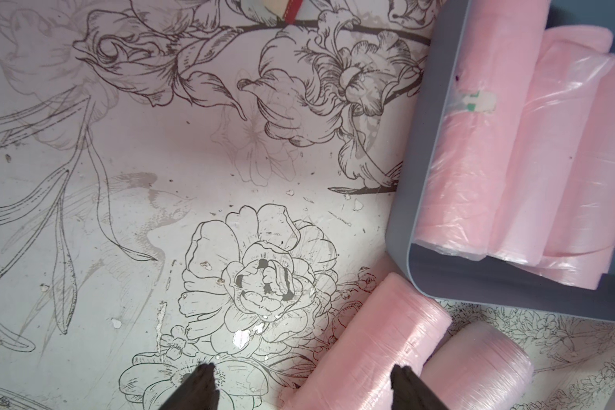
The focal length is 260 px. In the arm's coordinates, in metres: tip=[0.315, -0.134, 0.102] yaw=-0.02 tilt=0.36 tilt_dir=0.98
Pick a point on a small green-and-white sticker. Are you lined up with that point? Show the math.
Small green-and-white sticker: pixel (472, 102)
Spot straight below the gripper: (280, 285)
Offset right in the picture ≈ 0.098 m
Offset up in the picture ≈ 0.104 m
Picture right, in the arm's axes = (cos(yaw), sin(yaw)) = (cos(-0.02), sin(-0.02)) = (1.000, -0.020)
Picture up, in the arm's axes = (-sin(yaw), cos(yaw)) = (0.020, 1.000)
Move = offset right · picture right + offset up · picture up = 0.098 · (1.000, -0.020) + 0.104 · (0.020, 1.000) = (0.100, 0.102) m
Target = tip + move = (0.315, -0.134) + (0.100, 0.102) = (0.415, -0.032) m
Length of the move = √(0.100² + 0.102²) = 0.143 m
Lined up (within 0.02 m)? 0.143 ≥ 0.02, so no
